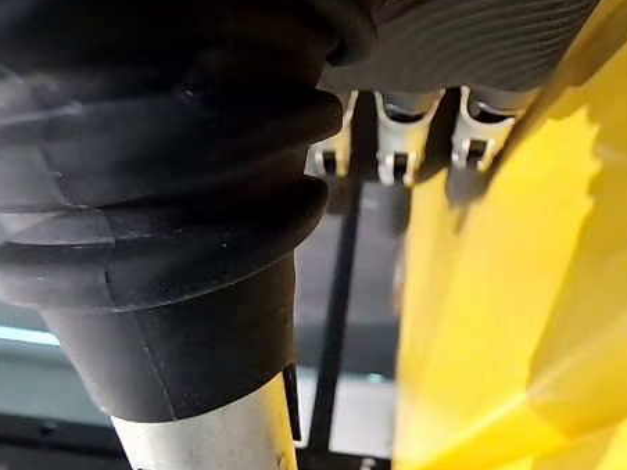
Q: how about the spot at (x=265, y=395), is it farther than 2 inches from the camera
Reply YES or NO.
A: YES.
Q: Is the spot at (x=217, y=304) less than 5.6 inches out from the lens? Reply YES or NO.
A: YES.
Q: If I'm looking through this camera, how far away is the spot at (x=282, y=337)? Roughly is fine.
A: About 3 inches.
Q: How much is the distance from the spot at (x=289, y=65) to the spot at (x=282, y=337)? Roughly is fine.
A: About 2 inches.
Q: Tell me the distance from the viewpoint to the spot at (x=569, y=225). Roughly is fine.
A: About 4 inches.
